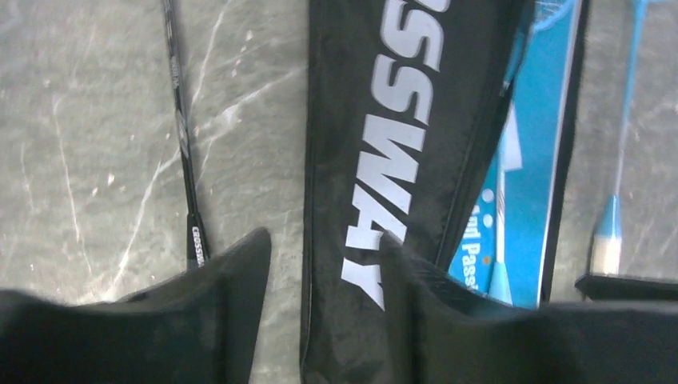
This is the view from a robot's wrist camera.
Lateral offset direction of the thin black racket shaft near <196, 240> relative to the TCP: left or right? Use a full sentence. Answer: Relative to my fingers, the thin black racket shaft near <196, 240> is on my left.
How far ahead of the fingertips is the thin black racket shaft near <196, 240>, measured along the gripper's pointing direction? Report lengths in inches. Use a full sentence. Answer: Along where the gripper points, the separation between its tips and the thin black racket shaft near <196, 240> is 2.2 inches.
